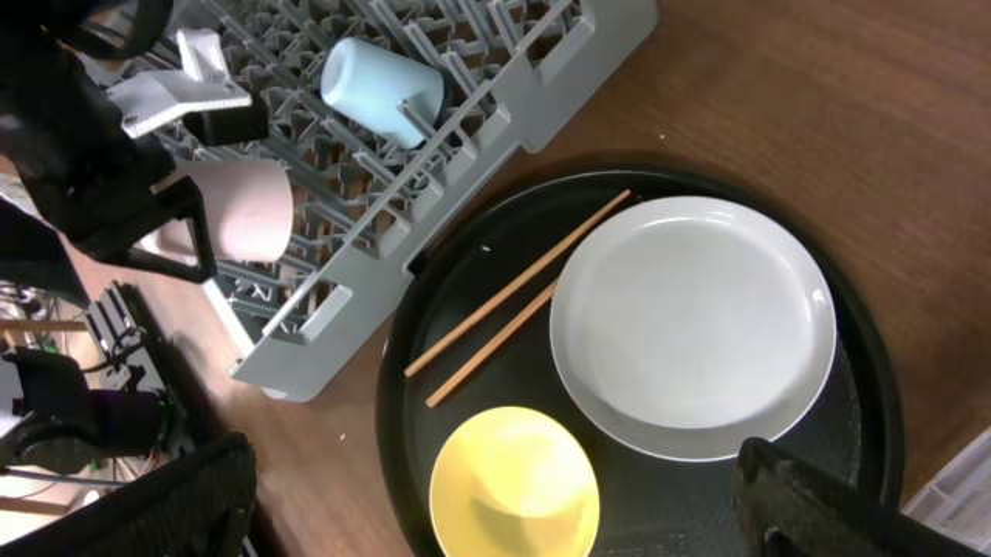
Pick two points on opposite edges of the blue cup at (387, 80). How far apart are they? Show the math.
True size: about 6.7 cm
Edges: (364, 127), (400, 55)
Size in the image = sqrt((400 - 364)^2 + (127 - 55)^2) = 80 px
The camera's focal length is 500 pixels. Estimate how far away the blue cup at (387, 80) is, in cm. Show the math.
Depth = focal length * true size / size in the image = 500 * 6.7 / 80 = 41.9 cm
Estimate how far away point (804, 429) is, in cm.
32.3
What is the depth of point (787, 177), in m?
0.373
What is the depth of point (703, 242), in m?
0.375
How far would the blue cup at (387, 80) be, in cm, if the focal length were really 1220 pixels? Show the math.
Depth = focal length * true size / size in the image = 1220 * 6.7 / 80 = 102.2 cm
